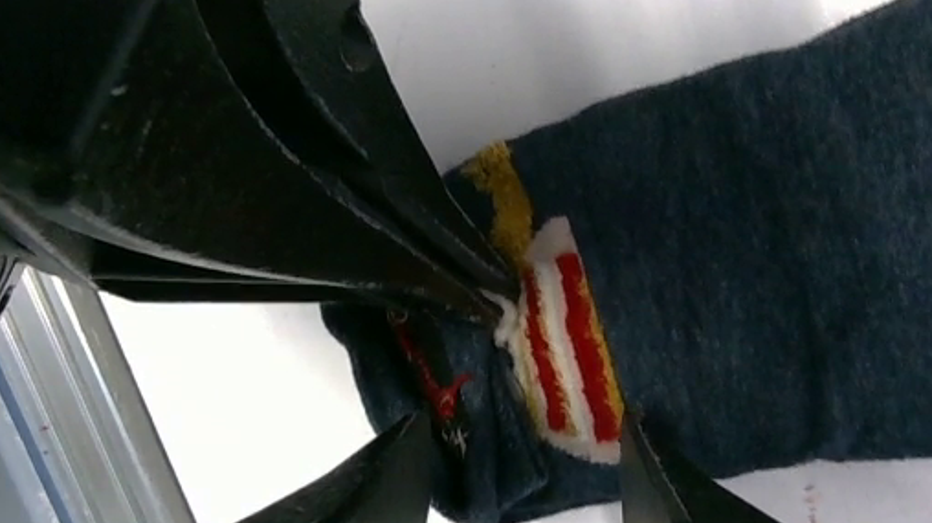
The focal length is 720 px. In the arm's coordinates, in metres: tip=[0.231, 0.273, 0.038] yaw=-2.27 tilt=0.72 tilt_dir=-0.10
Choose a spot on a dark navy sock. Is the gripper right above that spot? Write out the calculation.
Dark navy sock: at (846, 239)
Where the gripper would land: (551, 406)
Gap right in the image ≈ 0.056 m
Gap up in the image ≈ 0.041 m
Image right, in the arm's axes = (cos(yaw), sin(yaw)) = (cos(-2.27), sin(-2.27)) = (-0.644, -0.765)
Image up, in the arm's axes = (-sin(yaw), cos(yaw)) = (0.765, -0.644)
Move = gap right × image right + gap up × image up = 0.056 × (-0.644, -0.765) + 0.041 × (0.765, -0.644) = (-0.005, -0.069) m
Goal = tip + move = (0.231, 0.273) + (-0.005, -0.069) = (0.226, 0.204) m
Length of the move = √((-0.005)² + (-0.069)²) = 0.069 m
Lined up (within 0.02 m)? 0.069 ≥ 0.02, so no
